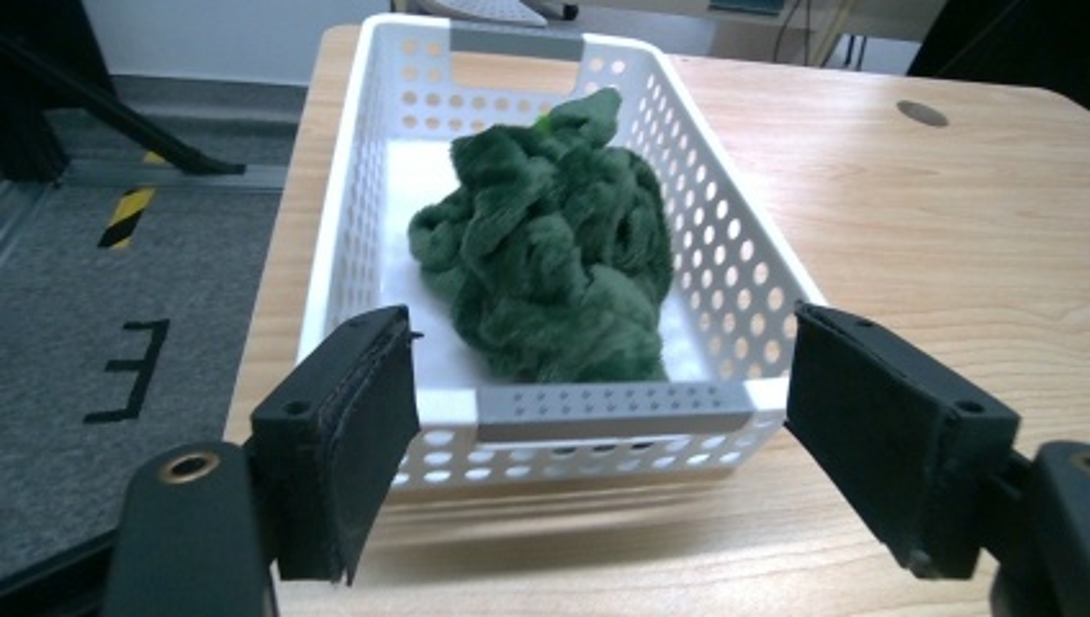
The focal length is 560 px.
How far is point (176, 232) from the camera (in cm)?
109.9
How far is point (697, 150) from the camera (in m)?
0.28
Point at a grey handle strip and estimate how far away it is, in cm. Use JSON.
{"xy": [474, 37], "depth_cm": 32.1}
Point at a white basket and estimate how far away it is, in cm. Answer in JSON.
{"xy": [510, 433], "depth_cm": 15.2}
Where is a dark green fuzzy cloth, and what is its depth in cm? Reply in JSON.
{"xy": [538, 248], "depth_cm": 19.2}
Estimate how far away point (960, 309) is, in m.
0.33
